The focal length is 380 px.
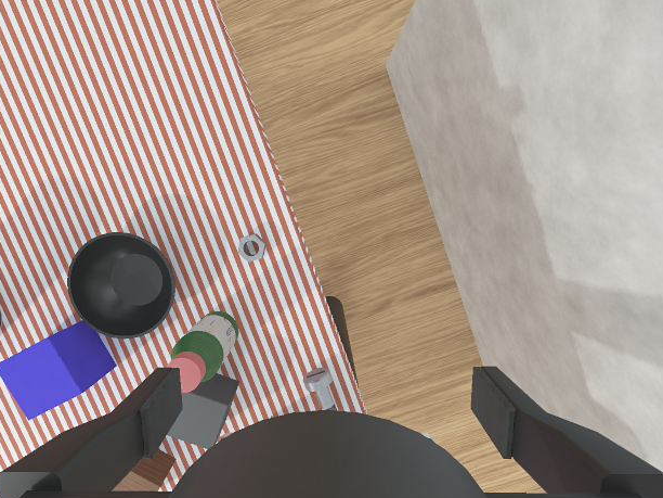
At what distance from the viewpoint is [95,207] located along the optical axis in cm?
39.1

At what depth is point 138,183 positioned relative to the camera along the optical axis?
38.9 cm

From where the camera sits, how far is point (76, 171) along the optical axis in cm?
38.6

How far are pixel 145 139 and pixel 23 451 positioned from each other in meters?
0.385

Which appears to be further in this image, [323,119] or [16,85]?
[323,119]

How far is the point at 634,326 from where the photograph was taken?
0.502 m

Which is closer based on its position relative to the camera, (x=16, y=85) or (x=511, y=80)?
(x=16, y=85)

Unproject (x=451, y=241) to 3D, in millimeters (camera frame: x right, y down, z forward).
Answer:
(354, -23, 1144)

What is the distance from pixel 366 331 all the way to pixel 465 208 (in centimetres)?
53.6

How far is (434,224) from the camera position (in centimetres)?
122.6

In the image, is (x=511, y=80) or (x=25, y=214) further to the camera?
(x=511, y=80)

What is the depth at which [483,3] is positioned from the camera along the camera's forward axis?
0.568 meters

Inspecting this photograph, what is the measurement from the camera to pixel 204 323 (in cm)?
36.4

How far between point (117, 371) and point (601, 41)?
2.030ft

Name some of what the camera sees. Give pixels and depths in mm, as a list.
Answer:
- nut (244, 251): 388 mm
- cube (205, 411): 366 mm
- bottle (204, 348): 325 mm
- bowl (121, 284): 397 mm
- block (55, 369): 347 mm
- bolt (320, 386): 389 mm

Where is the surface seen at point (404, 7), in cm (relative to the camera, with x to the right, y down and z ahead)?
(21.8, -72.3, 114.4)

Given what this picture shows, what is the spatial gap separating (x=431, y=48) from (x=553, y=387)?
2.454ft

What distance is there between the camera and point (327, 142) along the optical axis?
1.187m
